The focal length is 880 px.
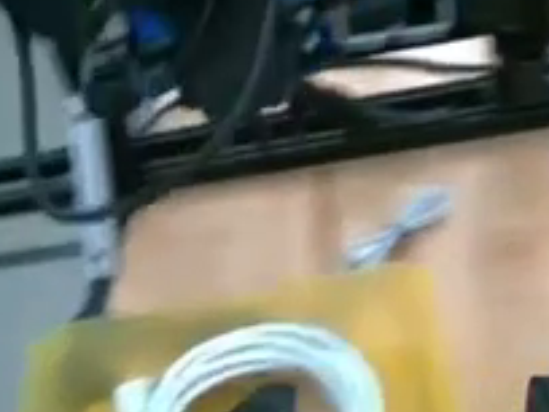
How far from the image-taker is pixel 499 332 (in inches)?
22.52

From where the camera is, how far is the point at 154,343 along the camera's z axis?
1.879ft

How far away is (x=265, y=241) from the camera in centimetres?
70.8

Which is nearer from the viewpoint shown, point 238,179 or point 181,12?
point 181,12

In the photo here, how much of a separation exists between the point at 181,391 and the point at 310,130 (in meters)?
0.35

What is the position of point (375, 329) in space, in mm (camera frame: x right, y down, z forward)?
(68, 83, 575)

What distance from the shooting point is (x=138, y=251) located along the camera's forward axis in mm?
737

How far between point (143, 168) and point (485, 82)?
32.1cm

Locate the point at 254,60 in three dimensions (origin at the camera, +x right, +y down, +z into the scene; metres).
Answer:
(-0.009, -0.068, 0.414)

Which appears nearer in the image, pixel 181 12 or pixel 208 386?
pixel 181 12

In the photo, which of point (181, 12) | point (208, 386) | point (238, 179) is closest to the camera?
point (181, 12)

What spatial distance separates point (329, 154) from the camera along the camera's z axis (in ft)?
2.55

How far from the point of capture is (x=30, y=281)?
85.72 inches

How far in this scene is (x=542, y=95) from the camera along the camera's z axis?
74.4cm

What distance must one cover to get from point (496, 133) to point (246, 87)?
1.321 ft

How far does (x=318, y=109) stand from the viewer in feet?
2.47

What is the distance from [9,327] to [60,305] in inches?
4.93

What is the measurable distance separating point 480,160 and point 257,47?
0.37 metres

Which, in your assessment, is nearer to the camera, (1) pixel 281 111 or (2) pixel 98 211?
(2) pixel 98 211

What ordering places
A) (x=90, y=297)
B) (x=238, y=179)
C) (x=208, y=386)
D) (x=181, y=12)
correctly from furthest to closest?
(x=238, y=179) > (x=90, y=297) > (x=208, y=386) > (x=181, y=12)

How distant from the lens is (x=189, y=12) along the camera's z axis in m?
0.44

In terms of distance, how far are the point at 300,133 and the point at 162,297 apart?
0.21 meters

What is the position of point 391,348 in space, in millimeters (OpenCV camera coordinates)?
(78, 95, 566)
